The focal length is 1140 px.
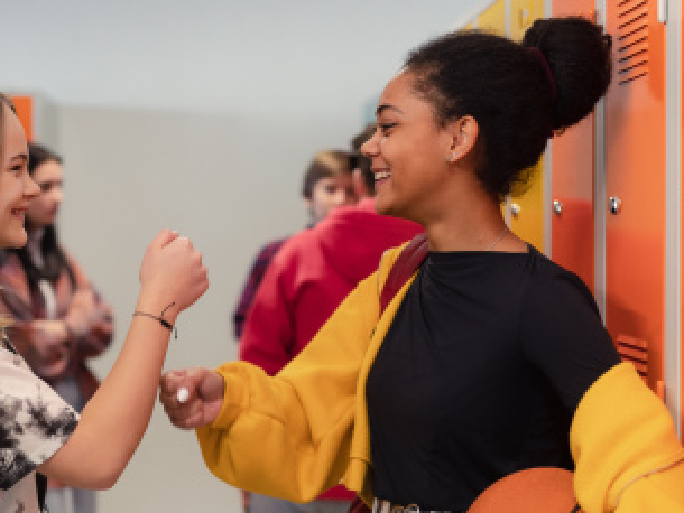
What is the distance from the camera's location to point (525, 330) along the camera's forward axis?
5.03 ft

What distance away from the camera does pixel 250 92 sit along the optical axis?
5696 millimetres

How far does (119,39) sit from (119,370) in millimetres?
4437

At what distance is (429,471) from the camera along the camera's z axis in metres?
1.60

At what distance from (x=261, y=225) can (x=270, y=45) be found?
898 mm

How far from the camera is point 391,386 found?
64.6 inches

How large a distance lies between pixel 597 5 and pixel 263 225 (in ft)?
13.0

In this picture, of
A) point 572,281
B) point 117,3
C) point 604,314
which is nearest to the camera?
point 572,281

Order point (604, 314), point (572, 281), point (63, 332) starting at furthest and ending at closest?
1. point (63, 332)
2. point (604, 314)
3. point (572, 281)

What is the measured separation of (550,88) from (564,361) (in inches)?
16.7

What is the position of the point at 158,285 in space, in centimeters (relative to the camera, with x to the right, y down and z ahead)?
(-25, 4, 154)

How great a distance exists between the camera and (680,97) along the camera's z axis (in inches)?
62.8

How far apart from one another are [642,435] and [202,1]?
15.1 feet

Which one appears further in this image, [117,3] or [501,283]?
[117,3]

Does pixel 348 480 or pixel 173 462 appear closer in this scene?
pixel 348 480

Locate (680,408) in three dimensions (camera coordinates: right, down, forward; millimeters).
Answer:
(475, 214, 1626)

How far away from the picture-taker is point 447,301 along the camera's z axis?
5.39ft

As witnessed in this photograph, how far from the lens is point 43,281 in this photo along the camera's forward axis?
3753 millimetres

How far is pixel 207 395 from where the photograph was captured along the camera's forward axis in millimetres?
1759

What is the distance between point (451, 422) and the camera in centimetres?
158

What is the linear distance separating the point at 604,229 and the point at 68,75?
4.26 meters

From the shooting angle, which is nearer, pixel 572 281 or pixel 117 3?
pixel 572 281

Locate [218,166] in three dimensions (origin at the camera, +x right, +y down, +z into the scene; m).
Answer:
(-0.62, -0.45, 5.74)
